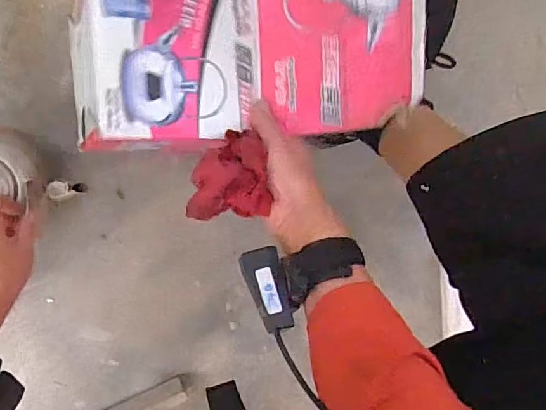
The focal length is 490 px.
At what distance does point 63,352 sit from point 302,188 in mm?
435

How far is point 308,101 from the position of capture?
478 mm

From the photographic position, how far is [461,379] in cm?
54.1

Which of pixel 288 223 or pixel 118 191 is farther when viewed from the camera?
pixel 118 191

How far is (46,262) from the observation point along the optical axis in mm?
613

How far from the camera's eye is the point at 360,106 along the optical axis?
0.475 metres

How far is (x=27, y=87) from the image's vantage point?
605 mm

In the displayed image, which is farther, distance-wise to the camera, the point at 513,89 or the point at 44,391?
the point at 513,89

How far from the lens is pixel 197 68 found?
17.38 inches

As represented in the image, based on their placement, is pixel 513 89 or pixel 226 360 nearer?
pixel 226 360

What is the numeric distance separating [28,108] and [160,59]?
279mm

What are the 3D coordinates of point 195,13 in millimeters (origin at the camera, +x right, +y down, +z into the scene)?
(-74, -174, 450)

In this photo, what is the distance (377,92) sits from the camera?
479mm

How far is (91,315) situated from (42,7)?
414 millimetres

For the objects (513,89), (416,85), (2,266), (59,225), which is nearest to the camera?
(2,266)

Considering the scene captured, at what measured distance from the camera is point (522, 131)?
50.7 centimetres

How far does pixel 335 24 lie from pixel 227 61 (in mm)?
106

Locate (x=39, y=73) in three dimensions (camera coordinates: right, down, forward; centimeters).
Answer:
(-30.7, -17.2, 60.9)

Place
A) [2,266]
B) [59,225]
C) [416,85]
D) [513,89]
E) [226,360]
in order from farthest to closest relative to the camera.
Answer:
[513,89], [226,360], [59,225], [416,85], [2,266]

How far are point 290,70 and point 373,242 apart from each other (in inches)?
13.66

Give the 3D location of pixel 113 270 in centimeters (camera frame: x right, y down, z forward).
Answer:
(-22.3, 9.1, 65.2)

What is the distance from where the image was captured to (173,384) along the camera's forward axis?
66.6 cm

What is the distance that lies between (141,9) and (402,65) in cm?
24.2
